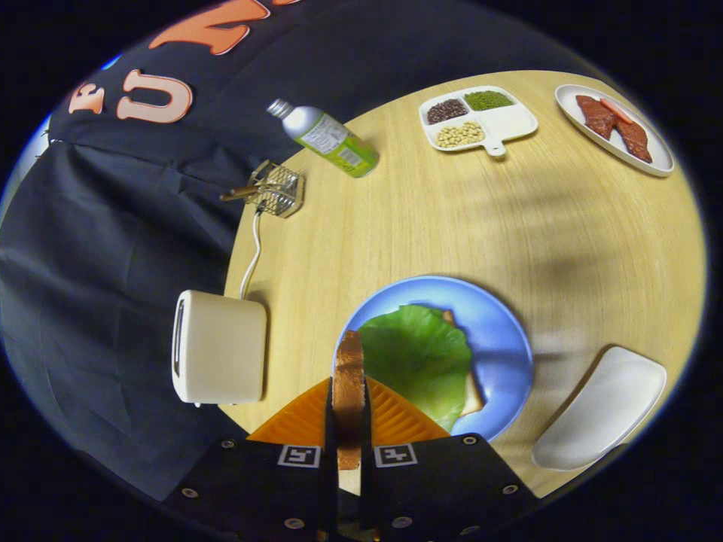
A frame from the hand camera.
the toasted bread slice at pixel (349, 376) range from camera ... 11.3 cm
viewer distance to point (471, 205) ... 24.9 cm
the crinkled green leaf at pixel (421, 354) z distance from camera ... 20.4 cm
